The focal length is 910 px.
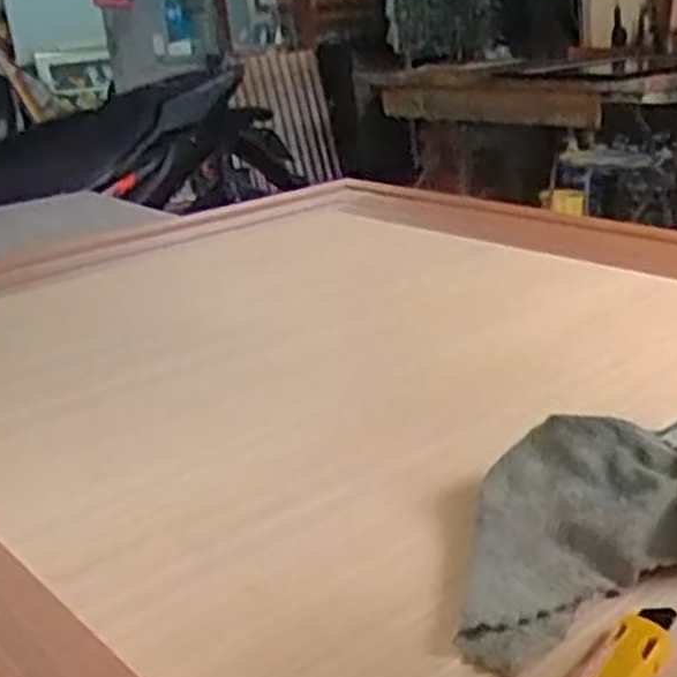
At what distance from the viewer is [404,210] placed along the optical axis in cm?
166.9

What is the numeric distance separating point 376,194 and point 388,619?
50.48 inches

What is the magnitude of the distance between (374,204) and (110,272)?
555mm

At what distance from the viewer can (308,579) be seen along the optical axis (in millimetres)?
593

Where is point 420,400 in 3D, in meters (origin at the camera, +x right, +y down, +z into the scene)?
(0.077, 0.058, 0.849)

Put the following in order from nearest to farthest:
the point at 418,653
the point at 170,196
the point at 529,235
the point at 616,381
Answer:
1. the point at 418,653
2. the point at 616,381
3. the point at 529,235
4. the point at 170,196

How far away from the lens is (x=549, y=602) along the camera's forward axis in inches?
20.79

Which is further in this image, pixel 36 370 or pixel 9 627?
pixel 36 370

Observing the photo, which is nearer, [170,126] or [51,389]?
[51,389]

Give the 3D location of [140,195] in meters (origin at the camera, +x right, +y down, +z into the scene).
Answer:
(-0.546, -0.396, 2.583)

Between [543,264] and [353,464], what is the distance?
50.0cm

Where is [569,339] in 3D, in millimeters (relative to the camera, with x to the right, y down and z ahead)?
(238, 1, 926)

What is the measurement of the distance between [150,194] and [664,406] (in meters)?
2.036

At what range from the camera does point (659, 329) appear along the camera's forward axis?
93.7 cm

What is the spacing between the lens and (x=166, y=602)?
0.586 meters

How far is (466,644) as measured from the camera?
50.4 centimetres

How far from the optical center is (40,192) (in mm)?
2433

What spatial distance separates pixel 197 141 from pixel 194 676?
244.6 centimetres

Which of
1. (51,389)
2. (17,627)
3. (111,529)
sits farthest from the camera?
(51,389)

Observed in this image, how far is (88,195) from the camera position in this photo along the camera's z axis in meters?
2.515

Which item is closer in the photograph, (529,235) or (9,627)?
(9,627)

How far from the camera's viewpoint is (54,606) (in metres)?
0.589

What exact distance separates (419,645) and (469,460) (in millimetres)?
233
